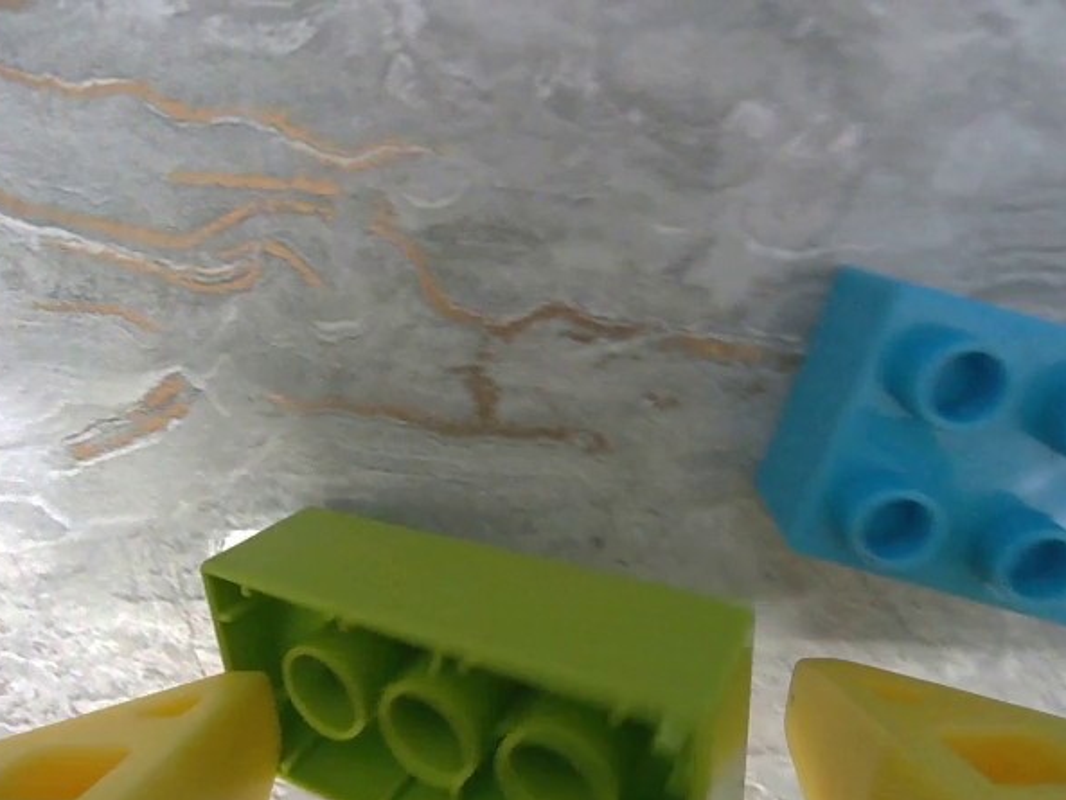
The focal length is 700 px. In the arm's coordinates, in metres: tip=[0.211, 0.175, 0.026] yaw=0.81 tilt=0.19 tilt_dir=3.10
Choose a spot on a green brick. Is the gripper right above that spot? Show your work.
Green brick: pixel (511, 709)
Going straight down, the gripper lands at: (531, 697)
Error right in the picture ≈ -0.001 m
Error up in the picture ≈ 0.006 m
Picture right, in the arm's axes = (cos(yaw), sin(yaw)) = (cos(0.81), sin(0.81)) = (0.689, 0.724)
Picture up, in the arm's axes = (-sin(yaw), cos(yaw)) = (-0.724, 0.689)
Move = error right · picture right + error up · picture up = -0.001 · (0.689, 0.724) + 0.006 · (-0.724, 0.689) = (-0.005, 0.003) m
Goal = tip + move = (0.211, 0.175) + (-0.005, 0.003) = (0.206, 0.178) m
Distance to move = √((-0.005)² + 0.003²) = 0.006 m
Lined up (within 0.02 m)? 0.006 < 0.02, so yes
